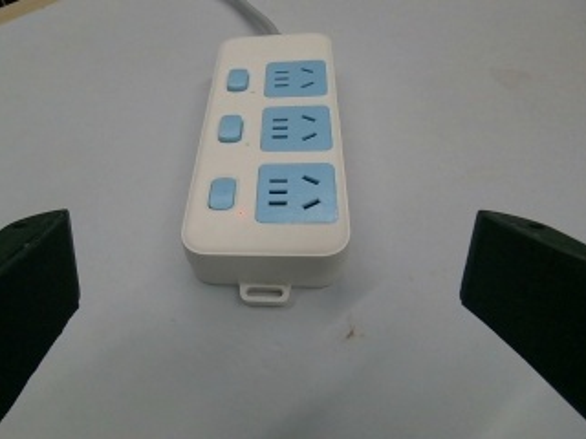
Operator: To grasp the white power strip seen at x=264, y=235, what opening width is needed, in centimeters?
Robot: Maybe 6.9 centimeters.
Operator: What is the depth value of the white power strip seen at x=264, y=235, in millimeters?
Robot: I'd estimate 162 millimeters.
